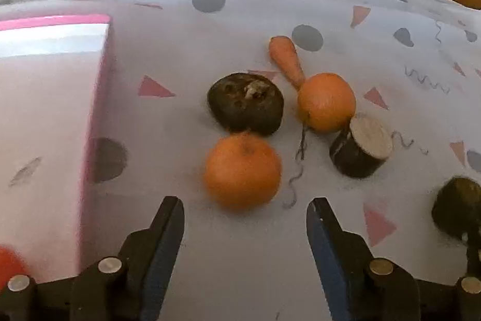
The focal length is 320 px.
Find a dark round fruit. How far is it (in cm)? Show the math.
Position in the image: (245, 101)
Edges: (207, 99), (283, 107)
Size in pixels = sqrt((283 - 207)^2 + (107 - 99)^2) = 76 px
True size ≈ 4.7 cm
Depth = focal length * true size / size in pixels = 320 * 4.7 / 76 = 19.8 cm
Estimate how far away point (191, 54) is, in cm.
24.0
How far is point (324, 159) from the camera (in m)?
0.201
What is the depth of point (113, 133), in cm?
17.7
